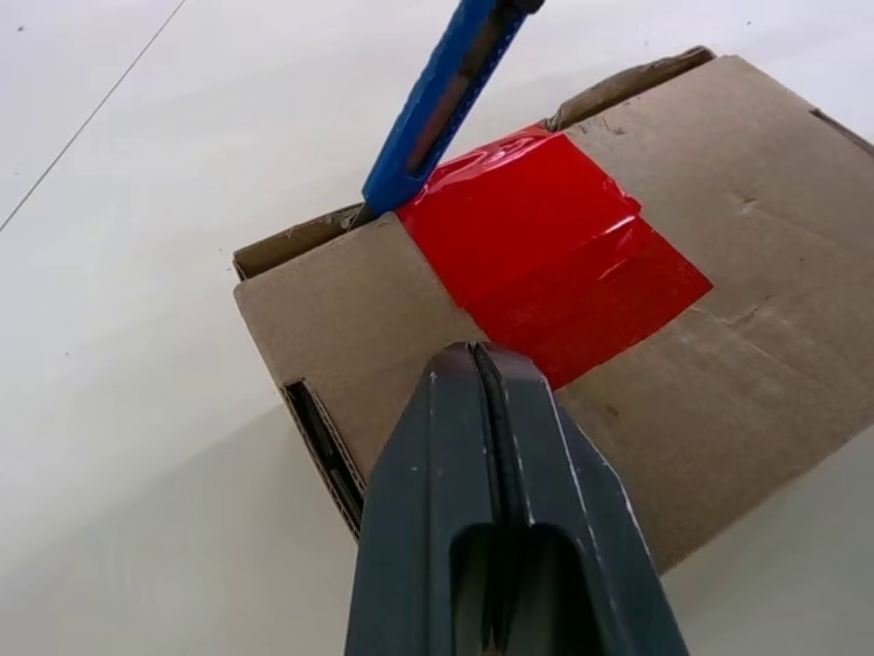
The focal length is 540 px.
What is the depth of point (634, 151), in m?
0.13
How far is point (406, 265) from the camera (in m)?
0.12
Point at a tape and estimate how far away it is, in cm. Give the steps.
Location: (553, 252)
Opposite edges: (461, 158), (630, 345)
Size in pixels = √((630 - 461)² + (345 - 158)²) = 252 px
Actual size ≈ 5.7 cm
Distance = focal length · actual size / size in pixels = 540 · 5.7 / 252 = 12.2 cm
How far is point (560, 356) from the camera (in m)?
0.10
